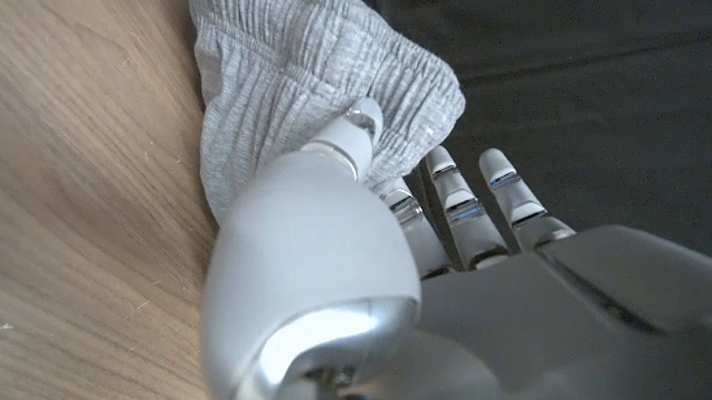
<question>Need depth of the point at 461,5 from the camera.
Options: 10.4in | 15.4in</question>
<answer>15.4in</answer>
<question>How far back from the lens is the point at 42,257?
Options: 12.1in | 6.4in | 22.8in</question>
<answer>6.4in</answer>
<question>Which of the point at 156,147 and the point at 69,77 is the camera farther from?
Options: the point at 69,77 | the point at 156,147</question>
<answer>the point at 156,147</answer>
